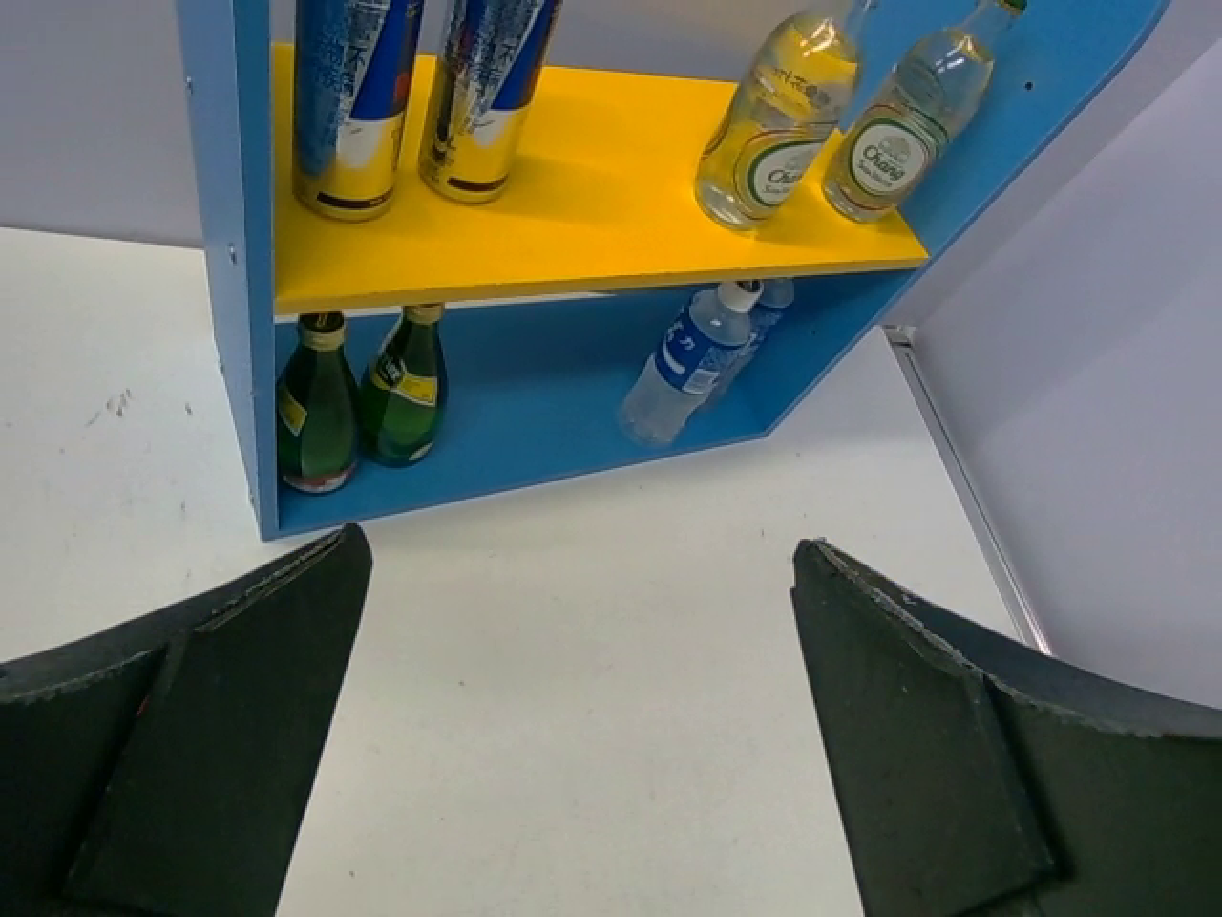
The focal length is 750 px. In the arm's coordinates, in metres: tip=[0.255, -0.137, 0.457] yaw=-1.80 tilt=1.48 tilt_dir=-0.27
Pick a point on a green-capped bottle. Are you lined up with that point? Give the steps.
Green-capped bottle: at (316, 390)
Where the gripper would land, going straight down: (353, 837)
Gap right in the picture ≈ -0.086 m
Gap up in the picture ≈ 0.247 m
Picture right, in the arm's axes = (cos(yaw), sin(yaw)) = (cos(-1.80), sin(-1.80)) = (-0.227, -0.974)
Picture up, in the arm's axes = (-sin(yaw), cos(yaw)) = (0.974, -0.227)
Move = gap right * picture right + gap up * picture up = -0.086 * (-0.227, -0.974) + 0.247 * (0.974, -0.227) = (0.260, 0.028) m
Target = tip + move = (0.255, -0.137) + (0.260, 0.028) = (0.515, -0.109) m
Length of the move = sqrt(0.260^2 + 0.028^2) = 0.262 m
Lined up (within 0.02 m)? 0.262 >= 0.02, so no
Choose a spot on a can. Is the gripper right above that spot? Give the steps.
Can: at (354, 58)
Where the gripper would land, going straight down: (353, 837)
Gap right in the picture ≈ -0.087 m
Gap up in the picture ≈ 0.259 m
Picture right, in the arm's axes = (cos(yaw), sin(yaw)) = (cos(-1.80), sin(-1.80)) = (-0.227, -0.974)
Picture up, in the arm's axes = (-sin(yaw), cos(yaw)) = (0.974, -0.227)
Move = gap right * picture right + gap up * picture up = -0.087 * (-0.227, -0.974) + 0.259 * (0.974, -0.227) = (0.272, 0.026) m
Target = tip + move = (0.255, -0.137) + (0.272, 0.026) = (0.527, -0.111) m
Length of the move = sqrt(0.272^2 + 0.026^2) = 0.273 m
Lined up (within 0.02 m)? 0.273 >= 0.02, so no
